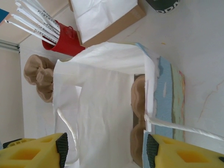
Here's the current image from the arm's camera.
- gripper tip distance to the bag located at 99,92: 7 in
